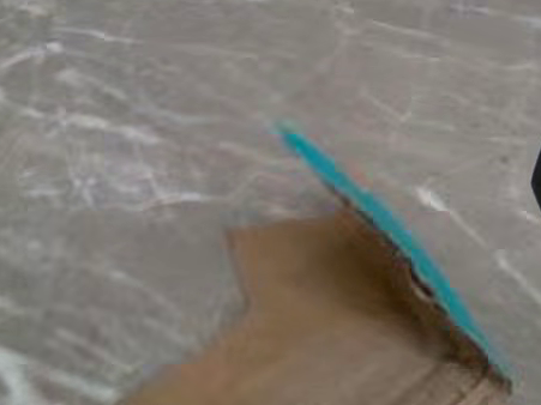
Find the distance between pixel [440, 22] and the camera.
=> around 24.0cm
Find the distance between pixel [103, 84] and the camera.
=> around 22.7cm
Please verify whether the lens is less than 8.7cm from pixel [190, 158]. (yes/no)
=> no
